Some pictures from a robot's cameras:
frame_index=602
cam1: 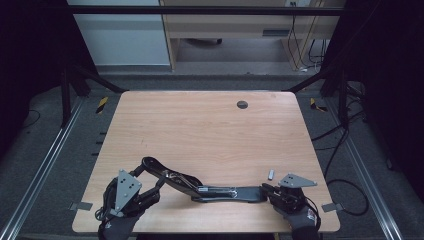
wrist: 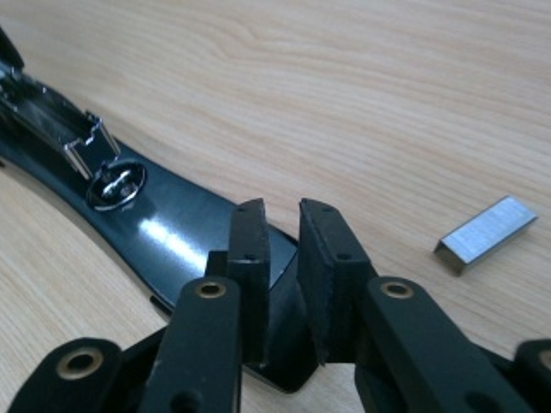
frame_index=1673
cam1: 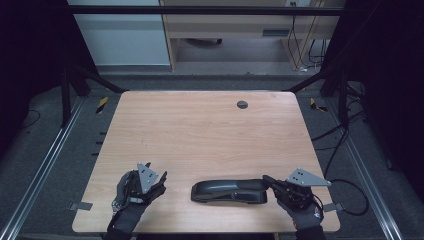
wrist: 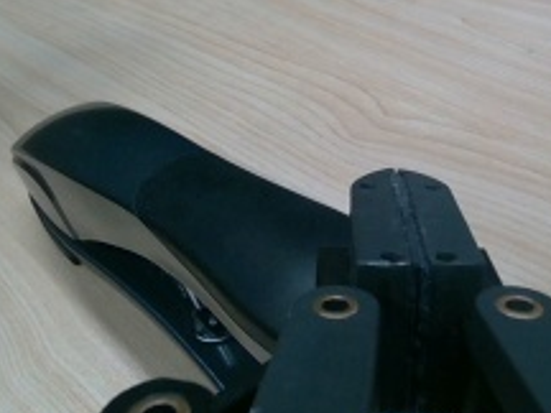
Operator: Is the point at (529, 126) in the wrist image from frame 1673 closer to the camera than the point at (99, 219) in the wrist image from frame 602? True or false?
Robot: False.
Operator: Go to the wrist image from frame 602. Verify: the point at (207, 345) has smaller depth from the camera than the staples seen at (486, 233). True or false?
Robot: True.
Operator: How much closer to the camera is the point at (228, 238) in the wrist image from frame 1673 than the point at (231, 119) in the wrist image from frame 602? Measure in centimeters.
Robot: 5.0 centimeters.
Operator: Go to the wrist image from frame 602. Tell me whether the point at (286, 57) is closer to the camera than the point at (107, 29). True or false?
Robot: True.
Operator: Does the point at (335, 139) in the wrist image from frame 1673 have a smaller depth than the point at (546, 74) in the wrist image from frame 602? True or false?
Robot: False.
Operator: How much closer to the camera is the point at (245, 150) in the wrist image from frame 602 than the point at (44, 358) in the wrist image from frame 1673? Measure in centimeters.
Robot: 5.0 centimeters.
